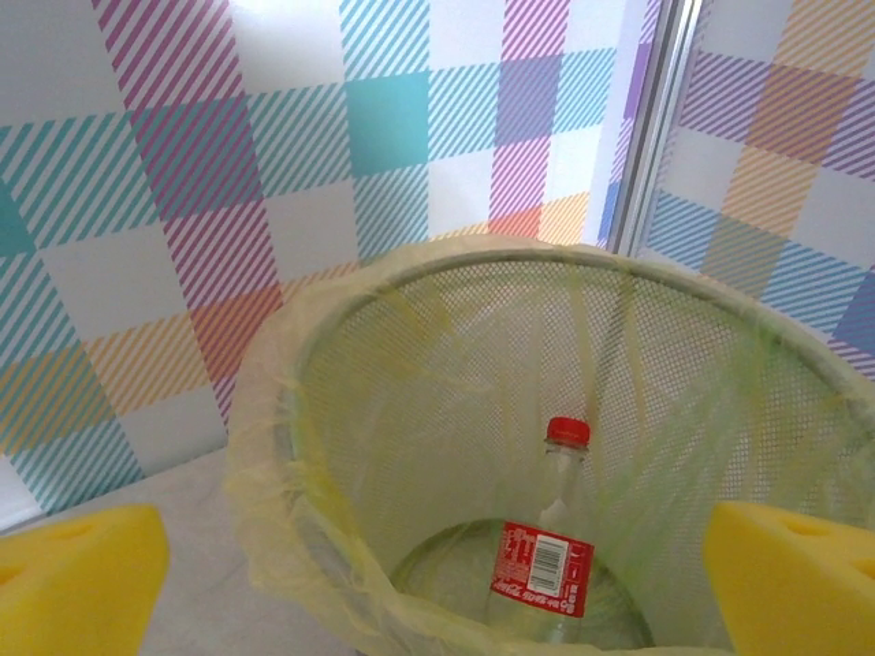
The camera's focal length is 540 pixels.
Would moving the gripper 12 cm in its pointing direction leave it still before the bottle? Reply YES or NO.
YES.
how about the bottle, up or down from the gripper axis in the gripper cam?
Down.
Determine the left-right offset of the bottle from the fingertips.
6.6 cm right.
